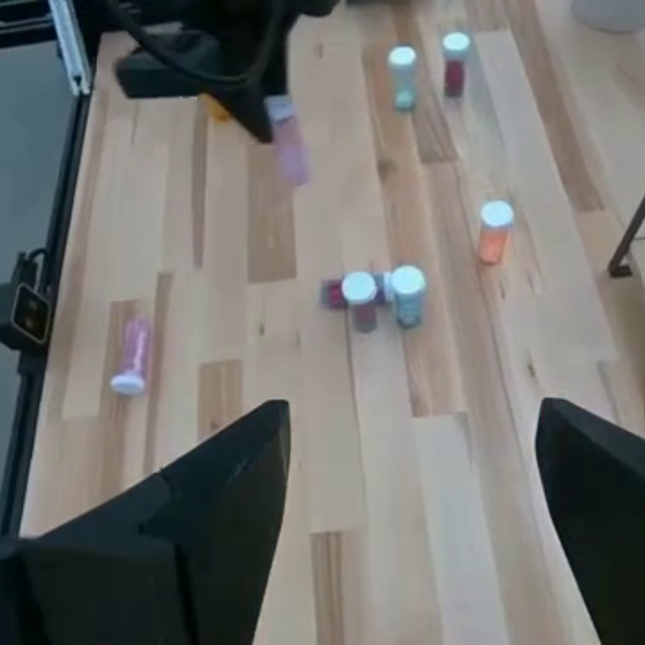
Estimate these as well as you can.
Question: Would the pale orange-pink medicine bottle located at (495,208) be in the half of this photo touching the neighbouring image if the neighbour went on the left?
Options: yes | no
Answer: no

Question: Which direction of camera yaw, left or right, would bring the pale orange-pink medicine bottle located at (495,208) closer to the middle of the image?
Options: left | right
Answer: right

